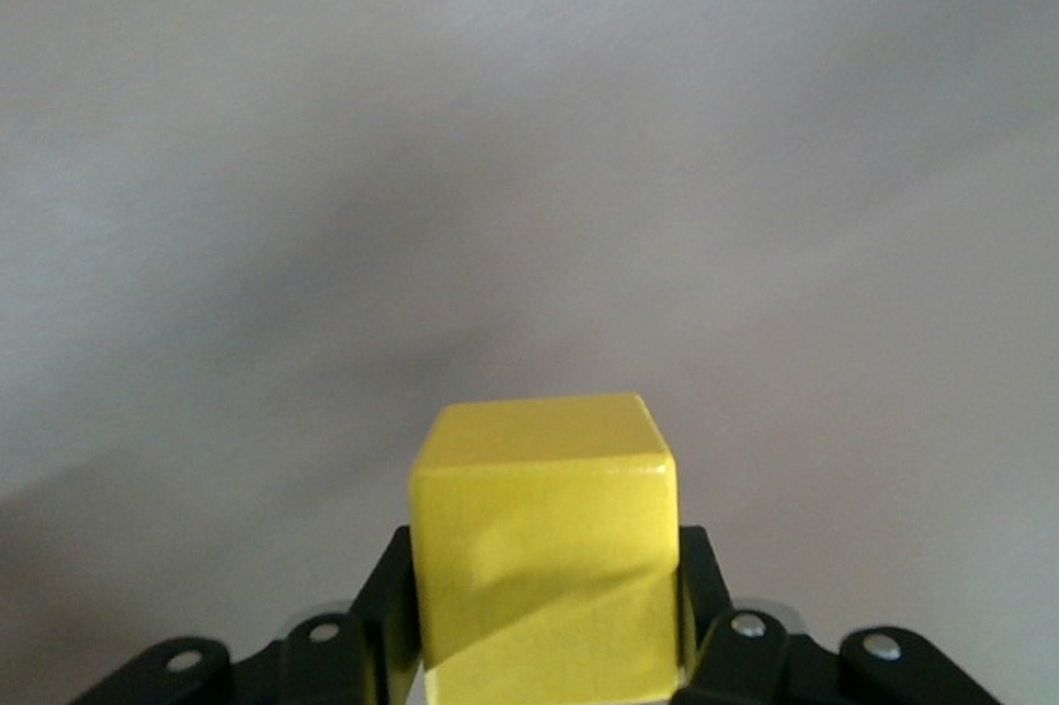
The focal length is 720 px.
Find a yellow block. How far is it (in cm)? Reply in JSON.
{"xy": [544, 499], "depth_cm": 12.9}
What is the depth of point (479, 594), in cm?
13.0
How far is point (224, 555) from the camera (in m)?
0.35
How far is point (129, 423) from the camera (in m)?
0.32
